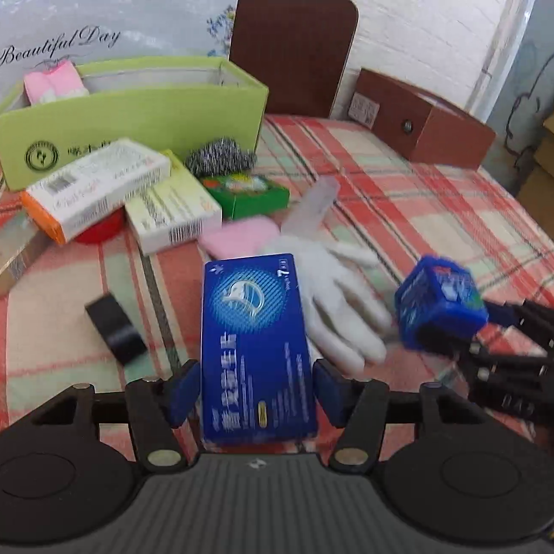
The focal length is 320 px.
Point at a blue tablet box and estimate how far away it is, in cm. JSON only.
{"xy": [257, 385], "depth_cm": 13.9}
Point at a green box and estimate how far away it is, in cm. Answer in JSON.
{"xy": [243, 195], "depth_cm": 25.0}
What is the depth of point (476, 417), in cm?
6.9
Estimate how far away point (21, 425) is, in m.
0.06
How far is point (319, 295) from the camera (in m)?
0.21
